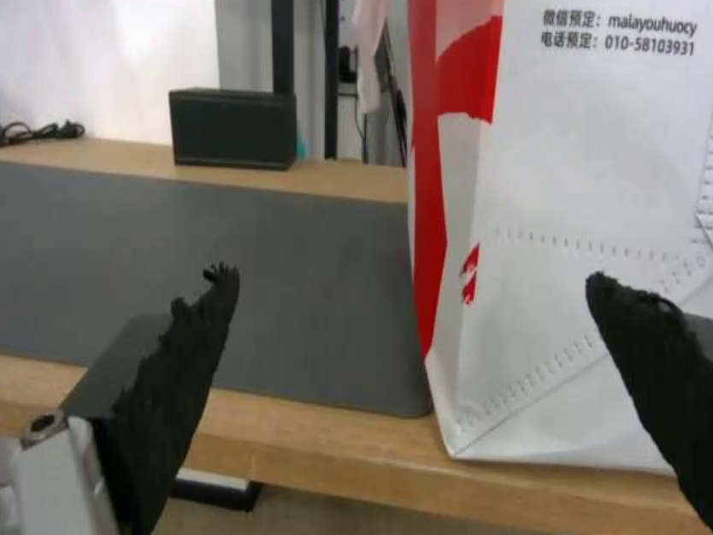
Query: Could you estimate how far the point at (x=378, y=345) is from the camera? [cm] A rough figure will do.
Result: ~28 cm
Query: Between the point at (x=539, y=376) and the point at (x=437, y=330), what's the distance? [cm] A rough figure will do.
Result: ~5 cm
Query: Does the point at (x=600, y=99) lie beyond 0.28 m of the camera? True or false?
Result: False
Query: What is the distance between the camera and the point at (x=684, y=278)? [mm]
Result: ~169 mm
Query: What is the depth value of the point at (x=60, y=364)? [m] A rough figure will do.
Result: ~0.27 m
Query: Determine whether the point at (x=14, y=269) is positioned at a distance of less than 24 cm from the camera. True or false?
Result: False
